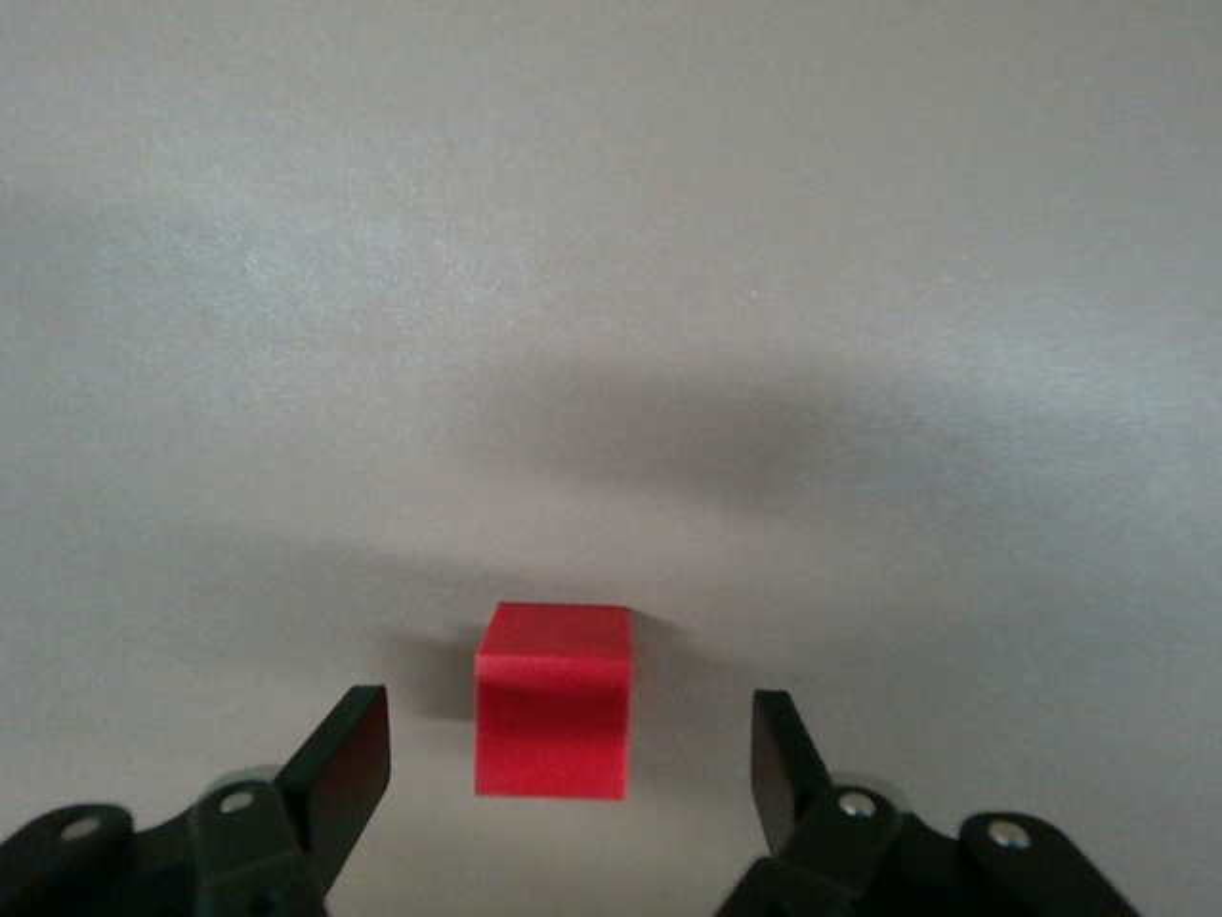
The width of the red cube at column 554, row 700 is 3.2 cm.
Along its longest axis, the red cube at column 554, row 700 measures 4.5 cm.
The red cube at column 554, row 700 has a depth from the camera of 15.2 cm.
